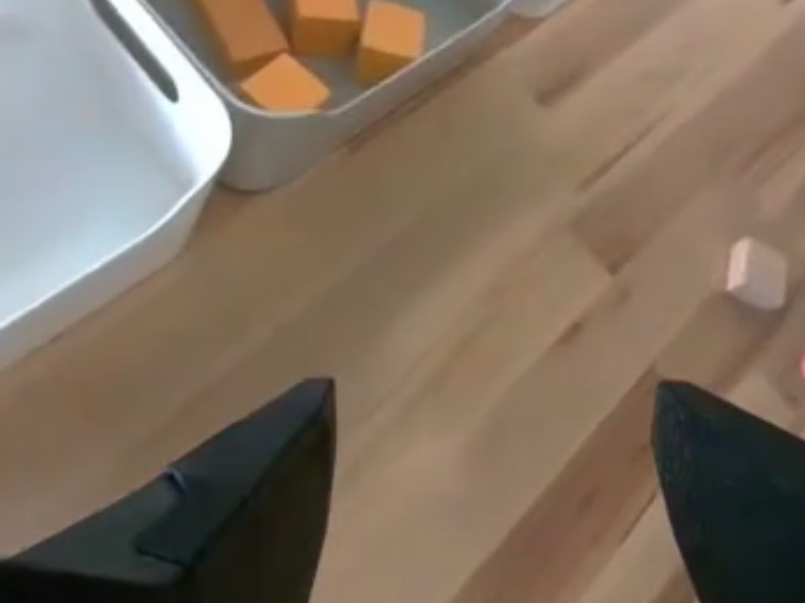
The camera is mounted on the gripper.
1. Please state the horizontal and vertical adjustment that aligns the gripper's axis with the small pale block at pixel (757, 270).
Right 0.164 metres; down 0.077 metres
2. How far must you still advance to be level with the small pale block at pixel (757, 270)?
0.297 metres
